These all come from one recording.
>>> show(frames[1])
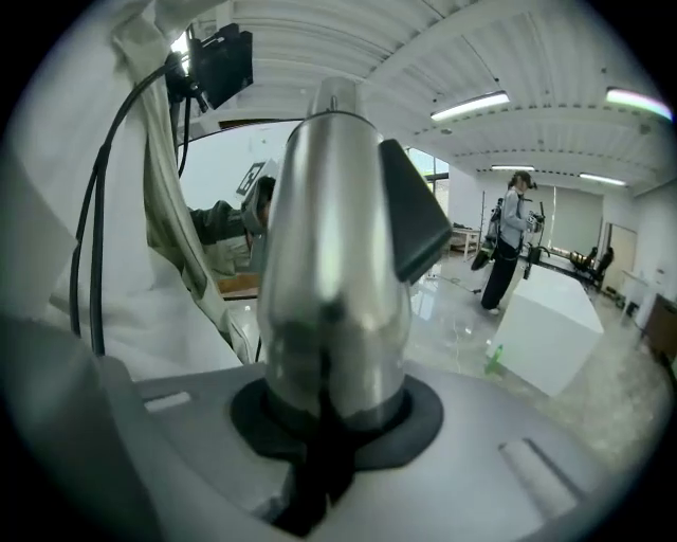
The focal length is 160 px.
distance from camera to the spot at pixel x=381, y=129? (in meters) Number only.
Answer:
2.37
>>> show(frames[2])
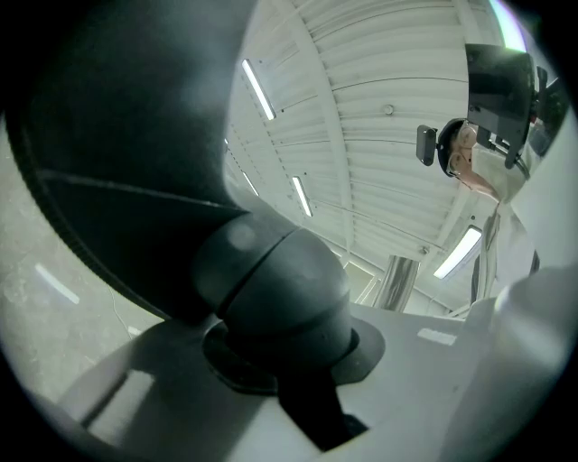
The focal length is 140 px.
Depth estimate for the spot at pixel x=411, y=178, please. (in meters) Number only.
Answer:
1.32
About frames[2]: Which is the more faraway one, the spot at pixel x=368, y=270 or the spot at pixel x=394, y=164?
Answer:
spot at pixel x=368, y=270
